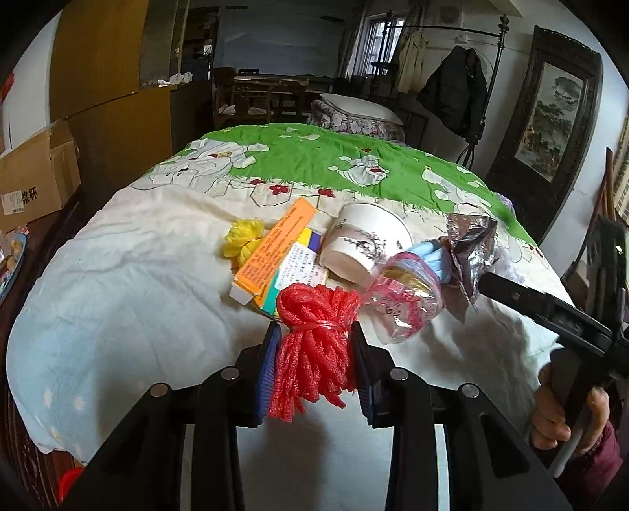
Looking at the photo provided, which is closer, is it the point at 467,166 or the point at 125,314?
the point at 125,314

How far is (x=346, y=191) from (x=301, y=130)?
0.392m

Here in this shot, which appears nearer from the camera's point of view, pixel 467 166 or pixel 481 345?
pixel 481 345

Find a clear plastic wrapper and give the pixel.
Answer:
(405, 303)

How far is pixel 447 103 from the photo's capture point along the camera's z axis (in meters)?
1.064

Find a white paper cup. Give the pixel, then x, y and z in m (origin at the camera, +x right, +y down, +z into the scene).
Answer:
(366, 244), at (0.042, -0.020, 0.204)

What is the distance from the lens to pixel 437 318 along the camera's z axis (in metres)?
0.204

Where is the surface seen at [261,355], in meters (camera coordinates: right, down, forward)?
(-0.021, 0.034, 0.086)

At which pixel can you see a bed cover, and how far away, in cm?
(118,283), 16.5 cm

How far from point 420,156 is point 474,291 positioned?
0.587 metres

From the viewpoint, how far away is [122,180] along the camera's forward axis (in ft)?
2.054

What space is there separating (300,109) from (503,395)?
2.634 m

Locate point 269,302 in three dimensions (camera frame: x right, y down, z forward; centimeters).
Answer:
(-3.5, 2.6, 17.7)

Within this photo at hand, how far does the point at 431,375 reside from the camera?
162mm

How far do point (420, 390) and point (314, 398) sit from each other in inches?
1.73

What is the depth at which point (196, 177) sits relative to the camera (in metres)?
0.315

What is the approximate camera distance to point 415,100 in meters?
1.799

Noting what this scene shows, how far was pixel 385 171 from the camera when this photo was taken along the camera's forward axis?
44.2cm

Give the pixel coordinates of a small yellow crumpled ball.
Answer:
(244, 236)

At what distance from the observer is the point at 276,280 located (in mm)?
189

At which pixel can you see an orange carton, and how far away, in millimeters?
(275, 252), 173 millimeters

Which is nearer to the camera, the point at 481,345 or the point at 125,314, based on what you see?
the point at 125,314
